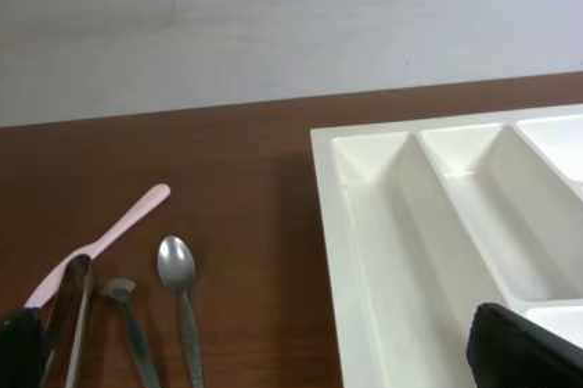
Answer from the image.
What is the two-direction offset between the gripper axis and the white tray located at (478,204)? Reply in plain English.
The gripper should go 7.3 inches to the right and 4.8 inches down.
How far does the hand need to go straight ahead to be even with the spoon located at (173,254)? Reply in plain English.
Roughly 7.9 inches.
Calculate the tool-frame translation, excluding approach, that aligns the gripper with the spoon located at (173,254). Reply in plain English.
The alignment correction needed for the spoon located at (173,254) in the end effector's frame is 2.5 inches to the left and 5.0 inches down.
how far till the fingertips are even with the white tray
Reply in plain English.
10.2 inches or so.
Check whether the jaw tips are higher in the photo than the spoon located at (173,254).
No.
